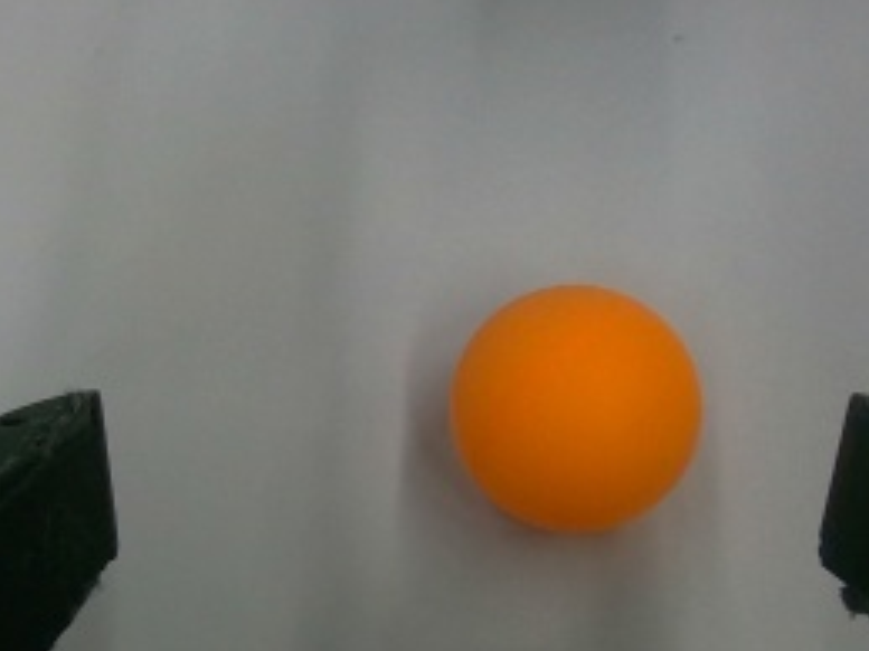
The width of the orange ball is 0.038 metres.
